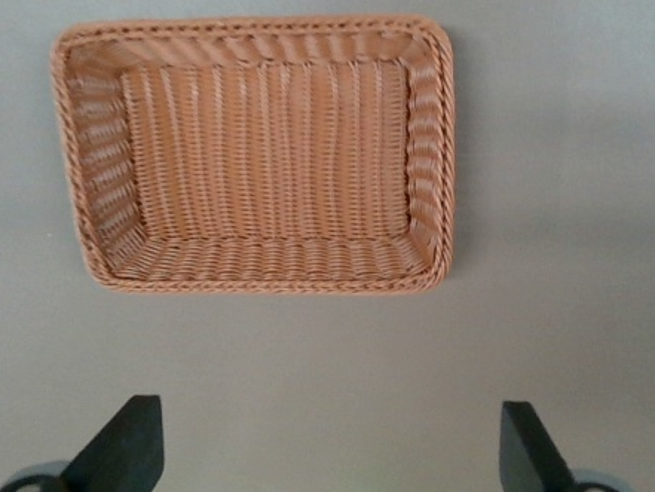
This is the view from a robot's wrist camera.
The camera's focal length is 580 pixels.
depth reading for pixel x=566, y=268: 57.1 centimeters.
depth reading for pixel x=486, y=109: 53.1 centimeters.
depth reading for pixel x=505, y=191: 55.3 centimeters.
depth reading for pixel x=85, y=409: 68.0 centimeters.
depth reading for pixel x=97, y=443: 13.1 centimeters.
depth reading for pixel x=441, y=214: 50.9 centimeters.
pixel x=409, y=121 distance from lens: 54.1 centimeters.
